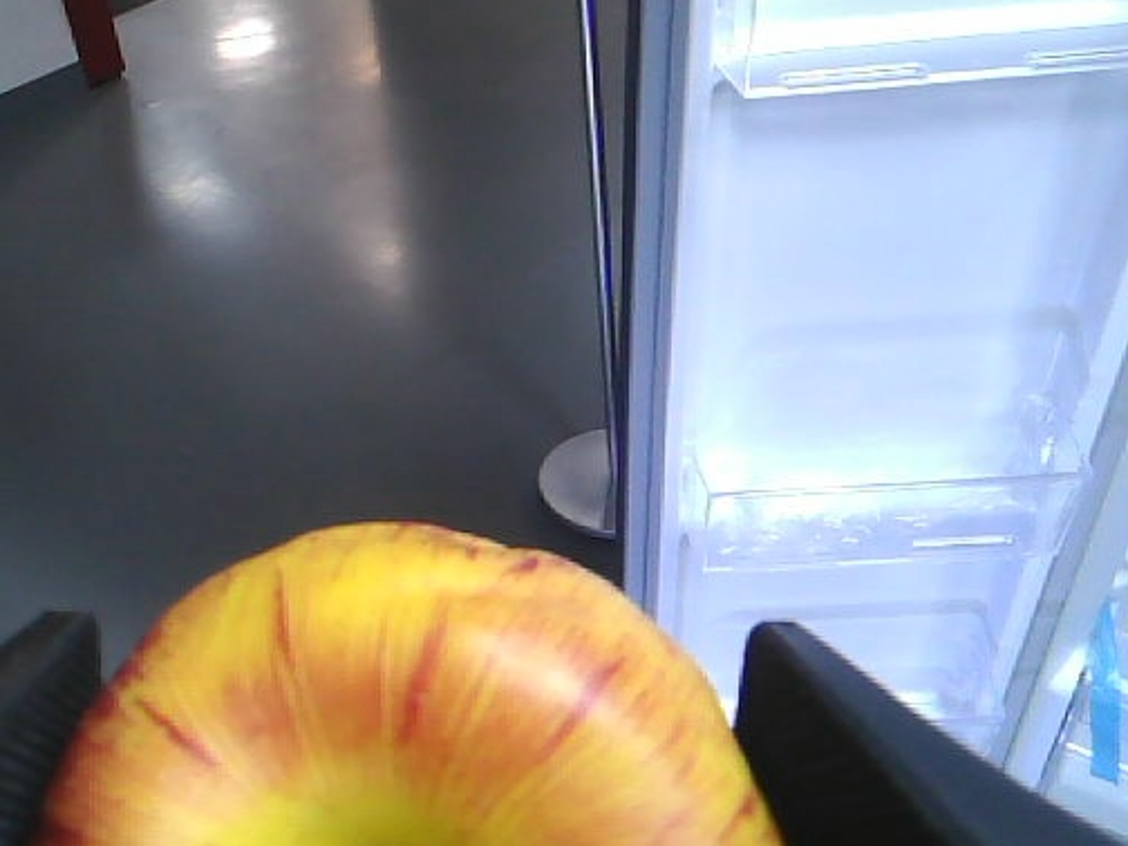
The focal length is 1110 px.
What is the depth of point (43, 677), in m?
0.094
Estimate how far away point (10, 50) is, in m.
3.395
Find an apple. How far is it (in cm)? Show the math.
Pixel: (410, 683)
Edges: (63, 757), (741, 757)
Apparent span = 741 − 63 = 678 px
Actual span ≈ 5.6 cm
Depth = focal length × actual span ÷ apparent span = 1110 × 5.6 ÷ 678 = 9.2 cm
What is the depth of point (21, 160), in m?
3.399
